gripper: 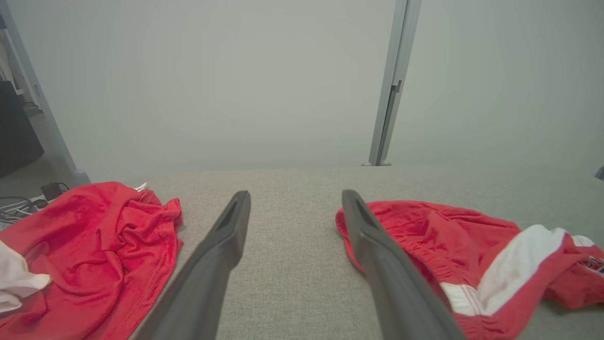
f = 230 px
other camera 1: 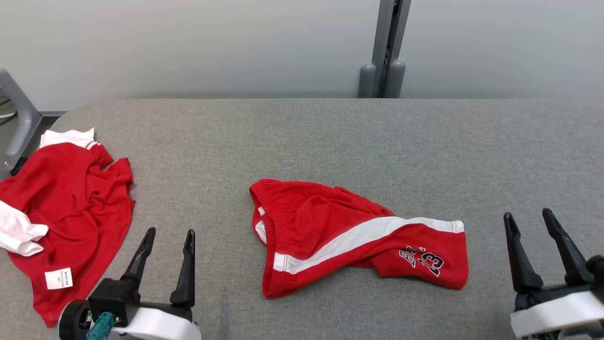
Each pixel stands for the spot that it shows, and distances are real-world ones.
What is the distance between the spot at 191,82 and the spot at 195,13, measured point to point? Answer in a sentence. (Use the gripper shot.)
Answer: The distance is about 16.8 centimetres.
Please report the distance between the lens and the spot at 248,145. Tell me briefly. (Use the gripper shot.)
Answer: 74.1 centimetres or so.
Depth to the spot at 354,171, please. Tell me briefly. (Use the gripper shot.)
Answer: About 46.2 centimetres.
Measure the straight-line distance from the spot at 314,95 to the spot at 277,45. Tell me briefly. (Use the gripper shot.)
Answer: Roughly 16.3 centimetres in a straight line.
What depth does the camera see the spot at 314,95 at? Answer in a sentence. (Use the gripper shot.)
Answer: Its depth is about 68.1 centimetres.
